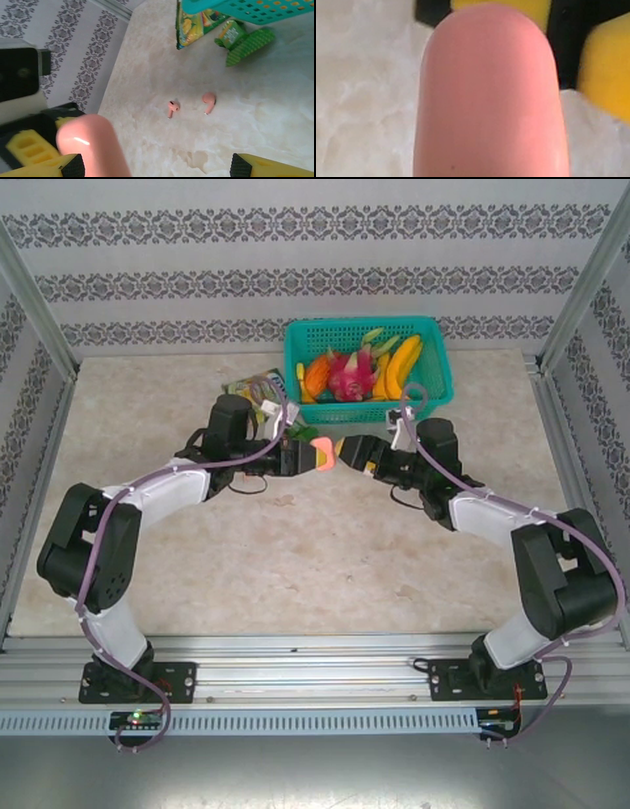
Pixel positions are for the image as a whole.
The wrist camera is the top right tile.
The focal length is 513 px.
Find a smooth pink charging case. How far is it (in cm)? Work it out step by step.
Location: (490, 151)
Endpoints: (413, 173), (569, 173)
Span in the image = 569 − 413 = 156 px
Actual span ≈ 2.1 cm
Distance = focal length × actual span / span in the image = 513 × 2.1 / 156 = 6.9 cm
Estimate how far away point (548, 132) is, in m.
0.07
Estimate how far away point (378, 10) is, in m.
0.32
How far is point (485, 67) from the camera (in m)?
0.07
